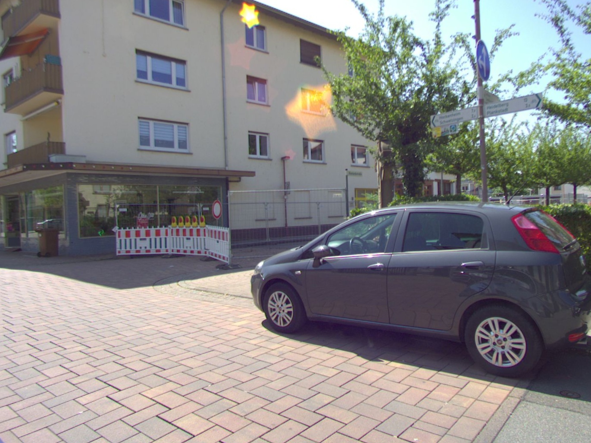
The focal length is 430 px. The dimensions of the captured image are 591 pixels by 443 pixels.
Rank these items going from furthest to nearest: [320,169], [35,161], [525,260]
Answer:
1. [320,169]
2. [35,161]
3. [525,260]

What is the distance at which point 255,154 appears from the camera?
2643 cm

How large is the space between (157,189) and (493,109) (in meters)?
17.5

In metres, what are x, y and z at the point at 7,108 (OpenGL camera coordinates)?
(-12.45, 4.78, -19.29)

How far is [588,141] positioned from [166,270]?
21363 millimetres

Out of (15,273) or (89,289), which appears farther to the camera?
(15,273)

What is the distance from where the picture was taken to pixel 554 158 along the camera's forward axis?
63.2 ft

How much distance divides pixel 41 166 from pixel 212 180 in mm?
7363

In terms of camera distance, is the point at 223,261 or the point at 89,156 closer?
the point at 223,261

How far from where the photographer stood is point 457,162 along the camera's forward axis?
1384 cm

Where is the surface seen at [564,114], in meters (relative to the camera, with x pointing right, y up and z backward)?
(4.11, 1.58, -6.33)

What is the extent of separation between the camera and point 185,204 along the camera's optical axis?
2505 centimetres

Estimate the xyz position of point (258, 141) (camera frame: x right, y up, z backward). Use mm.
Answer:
(-1918, 4132, -22954)

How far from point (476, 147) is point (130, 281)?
36.5 feet

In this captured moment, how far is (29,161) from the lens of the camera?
58.3 feet

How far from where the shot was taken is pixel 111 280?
10.2 metres

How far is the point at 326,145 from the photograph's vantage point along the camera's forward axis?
26.1m

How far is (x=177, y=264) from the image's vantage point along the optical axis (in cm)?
1316

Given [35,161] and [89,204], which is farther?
[89,204]

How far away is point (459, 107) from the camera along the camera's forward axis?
6512mm

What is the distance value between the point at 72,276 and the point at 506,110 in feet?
33.7

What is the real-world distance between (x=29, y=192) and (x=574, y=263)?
2205 cm

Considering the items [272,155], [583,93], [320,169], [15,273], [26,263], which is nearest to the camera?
[583,93]
